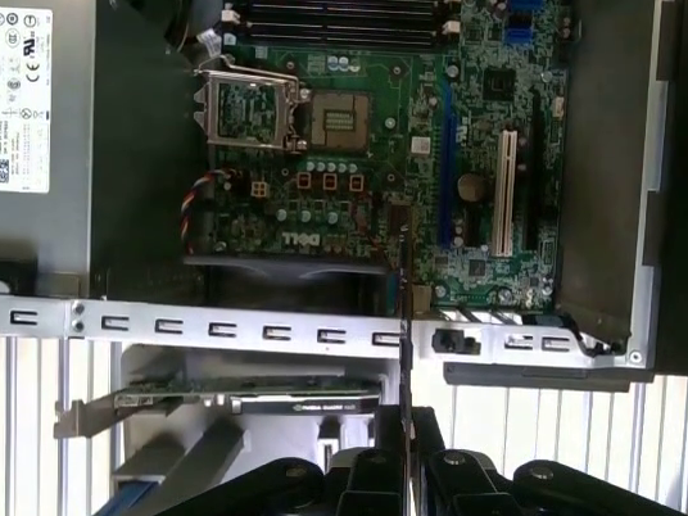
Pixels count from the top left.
Comparing the spot at pixel (x=462, y=483) with the spot at pixel (x=670, y=108), the nearer to the camera is the spot at pixel (x=462, y=483).
Comparing the spot at pixel (x=335, y=95) with the spot at pixel (x=136, y=276), the nearer to the camera is the spot at pixel (x=136, y=276).
Comparing the metal bracket seen at (x=82, y=419) with the spot at pixel (x=321, y=117), the nearer to the camera is the metal bracket seen at (x=82, y=419).
The depth of the spot at pixel (x=404, y=59) is 353 mm.
The camera's distance to the spot at pixel (x=460, y=439) comes out to 373 mm.
As the crow flies, the spot at pixel (x=136, y=276) to the spot at pixel (x=335, y=95) is 181 mm.
As the crow flies, the metal bracket seen at (x=82, y=419) to the spot at pixel (x=462, y=483) is 230 mm.
